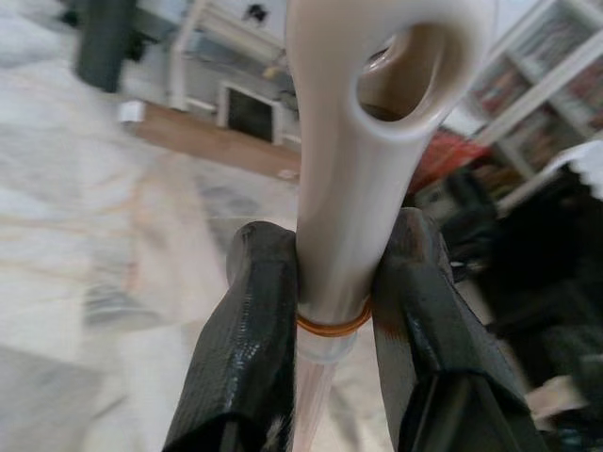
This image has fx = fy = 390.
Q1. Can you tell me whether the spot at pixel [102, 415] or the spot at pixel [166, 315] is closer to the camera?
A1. spot at pixel [102, 415]

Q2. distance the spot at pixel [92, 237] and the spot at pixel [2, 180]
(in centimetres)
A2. 21.9

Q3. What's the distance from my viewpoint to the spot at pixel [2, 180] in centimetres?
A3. 83.0

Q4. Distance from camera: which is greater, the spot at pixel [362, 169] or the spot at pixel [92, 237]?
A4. spot at pixel [92, 237]

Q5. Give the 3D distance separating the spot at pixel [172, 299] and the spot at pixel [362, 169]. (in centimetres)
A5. 90.1

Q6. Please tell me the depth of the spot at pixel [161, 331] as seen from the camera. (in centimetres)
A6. 83.8

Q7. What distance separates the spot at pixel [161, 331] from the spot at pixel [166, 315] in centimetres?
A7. 3.8

